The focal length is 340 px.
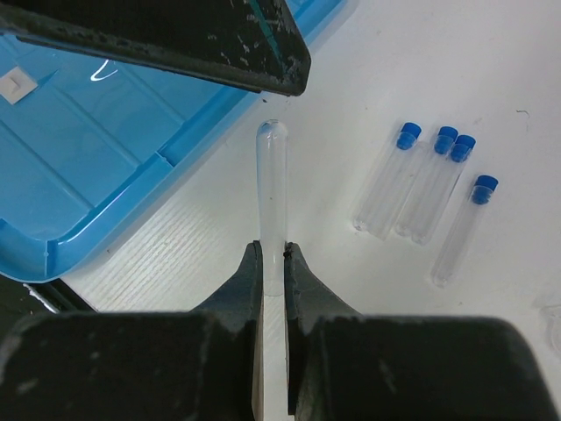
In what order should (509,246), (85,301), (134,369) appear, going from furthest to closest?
(509,246) > (85,301) > (134,369)

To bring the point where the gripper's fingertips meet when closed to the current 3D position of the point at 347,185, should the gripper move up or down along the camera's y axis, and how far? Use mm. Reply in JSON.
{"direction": "up", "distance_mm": 35}

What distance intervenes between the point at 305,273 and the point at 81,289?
178mm

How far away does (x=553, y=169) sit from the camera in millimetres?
249

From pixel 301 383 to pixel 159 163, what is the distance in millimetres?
197

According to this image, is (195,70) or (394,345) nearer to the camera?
(394,345)

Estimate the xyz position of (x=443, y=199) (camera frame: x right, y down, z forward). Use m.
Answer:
(0.116, -0.009, 0.241)

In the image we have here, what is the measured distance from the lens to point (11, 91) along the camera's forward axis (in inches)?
8.76

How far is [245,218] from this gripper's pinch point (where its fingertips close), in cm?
8.5

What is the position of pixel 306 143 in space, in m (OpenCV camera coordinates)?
(0.018, -0.048, 0.241)

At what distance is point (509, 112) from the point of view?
0.254 meters

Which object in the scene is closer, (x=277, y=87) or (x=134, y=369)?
(x=134, y=369)

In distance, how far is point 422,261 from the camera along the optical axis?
0.768ft

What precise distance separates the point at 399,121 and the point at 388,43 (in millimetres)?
62

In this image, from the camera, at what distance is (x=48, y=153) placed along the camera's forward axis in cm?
22.0

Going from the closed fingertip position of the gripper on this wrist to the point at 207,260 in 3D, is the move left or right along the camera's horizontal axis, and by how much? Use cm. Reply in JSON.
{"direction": "left", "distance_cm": 4.6}

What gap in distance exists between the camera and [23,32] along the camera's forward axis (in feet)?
0.201

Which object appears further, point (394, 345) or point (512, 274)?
point (512, 274)

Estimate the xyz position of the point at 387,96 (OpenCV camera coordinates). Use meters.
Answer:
(0.079, -0.085, 0.249)

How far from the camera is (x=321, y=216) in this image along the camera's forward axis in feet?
0.768

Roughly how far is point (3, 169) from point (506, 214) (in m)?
0.341

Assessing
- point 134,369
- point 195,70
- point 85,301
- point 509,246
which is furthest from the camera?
point 509,246

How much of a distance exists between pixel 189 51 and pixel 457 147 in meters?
0.215

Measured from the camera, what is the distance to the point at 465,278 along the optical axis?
23.4 centimetres

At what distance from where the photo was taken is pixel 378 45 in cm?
25.5

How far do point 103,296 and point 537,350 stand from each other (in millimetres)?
292

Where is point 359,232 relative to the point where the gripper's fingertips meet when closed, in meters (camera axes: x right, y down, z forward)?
(0.056, -0.002, 0.085)
